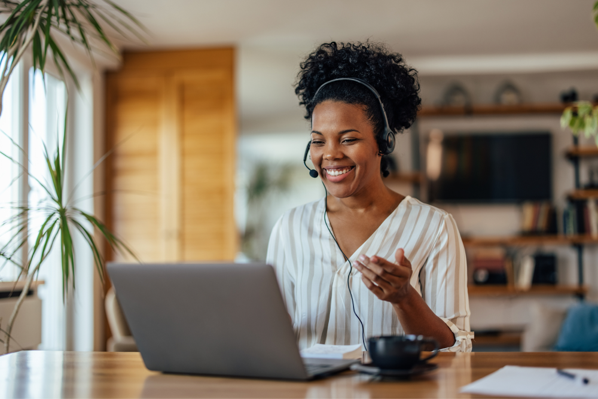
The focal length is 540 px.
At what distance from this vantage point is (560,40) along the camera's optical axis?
4.50 meters

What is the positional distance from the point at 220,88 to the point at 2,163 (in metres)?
1.79

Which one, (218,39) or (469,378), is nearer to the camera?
(469,378)

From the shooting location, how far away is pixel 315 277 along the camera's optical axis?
140 cm

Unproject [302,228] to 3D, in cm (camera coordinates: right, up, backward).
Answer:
(1, -8, -150)

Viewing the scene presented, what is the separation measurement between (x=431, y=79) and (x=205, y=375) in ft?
15.5

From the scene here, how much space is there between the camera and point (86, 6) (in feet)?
6.38

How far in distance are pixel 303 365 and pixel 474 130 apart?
4.78 m

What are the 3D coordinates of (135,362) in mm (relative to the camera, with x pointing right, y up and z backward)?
(-318, -316, -1049)

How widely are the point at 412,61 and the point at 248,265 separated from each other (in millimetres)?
4485

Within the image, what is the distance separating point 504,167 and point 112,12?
143 inches

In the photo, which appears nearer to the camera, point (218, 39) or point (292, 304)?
point (292, 304)

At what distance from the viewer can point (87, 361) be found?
1.06 meters

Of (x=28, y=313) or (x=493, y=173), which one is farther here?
(x=493, y=173)

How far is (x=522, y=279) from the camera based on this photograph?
15.9 feet

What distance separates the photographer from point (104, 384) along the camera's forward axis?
0.87 metres

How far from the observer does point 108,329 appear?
4.46 m

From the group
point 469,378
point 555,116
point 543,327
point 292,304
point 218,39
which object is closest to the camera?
point 469,378

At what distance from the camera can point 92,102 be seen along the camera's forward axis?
4379mm

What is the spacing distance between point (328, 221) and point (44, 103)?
3192 millimetres

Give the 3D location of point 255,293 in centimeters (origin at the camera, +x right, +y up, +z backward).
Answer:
(-7, -14, -81)

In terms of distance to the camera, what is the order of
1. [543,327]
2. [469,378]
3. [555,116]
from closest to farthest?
[469,378] → [543,327] → [555,116]

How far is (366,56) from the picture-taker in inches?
57.7
